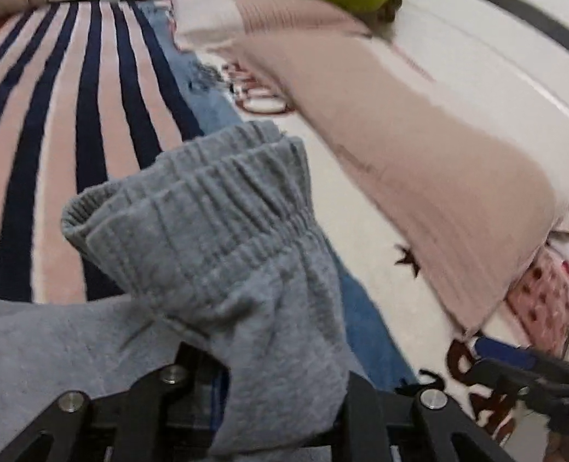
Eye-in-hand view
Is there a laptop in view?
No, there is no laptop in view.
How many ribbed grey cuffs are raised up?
One
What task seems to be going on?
Handling clothing on a bed
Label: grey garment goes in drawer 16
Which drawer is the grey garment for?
Drawer 16
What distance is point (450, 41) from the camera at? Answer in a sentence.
The distance from the camera to point (450, 41) is 63.9 centimeters.
